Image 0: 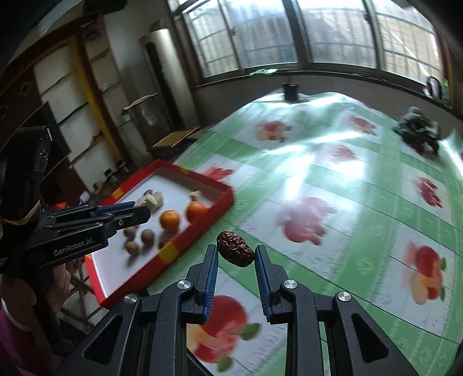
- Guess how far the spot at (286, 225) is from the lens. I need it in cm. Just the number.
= 23.3
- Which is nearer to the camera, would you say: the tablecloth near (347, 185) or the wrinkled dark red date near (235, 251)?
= wrinkled dark red date
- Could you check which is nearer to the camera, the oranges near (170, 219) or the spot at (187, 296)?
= spot at (187, 296)
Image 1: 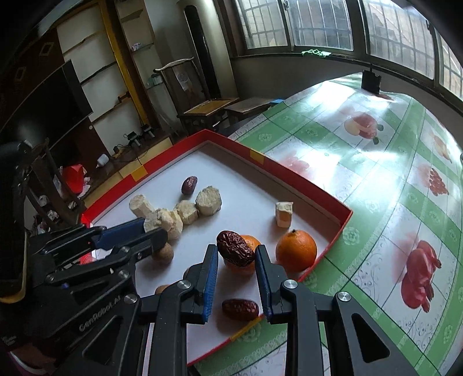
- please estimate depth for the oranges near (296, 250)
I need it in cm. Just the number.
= 12.4
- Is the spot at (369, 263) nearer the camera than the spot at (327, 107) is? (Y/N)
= Y.
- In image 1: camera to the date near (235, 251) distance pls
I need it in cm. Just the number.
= 11.2
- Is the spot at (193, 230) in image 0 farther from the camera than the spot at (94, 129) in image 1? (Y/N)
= N.
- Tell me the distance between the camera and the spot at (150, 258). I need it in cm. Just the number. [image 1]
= 17.3
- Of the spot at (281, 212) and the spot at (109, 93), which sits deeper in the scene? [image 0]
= spot at (109, 93)
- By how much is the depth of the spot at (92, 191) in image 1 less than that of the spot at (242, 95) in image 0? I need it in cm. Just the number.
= 22.4
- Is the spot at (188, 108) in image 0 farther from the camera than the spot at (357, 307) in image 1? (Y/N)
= Y.
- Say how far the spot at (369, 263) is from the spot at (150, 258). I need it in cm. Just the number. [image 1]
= 22.6
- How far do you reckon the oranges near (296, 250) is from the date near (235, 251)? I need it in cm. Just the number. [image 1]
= 4.8
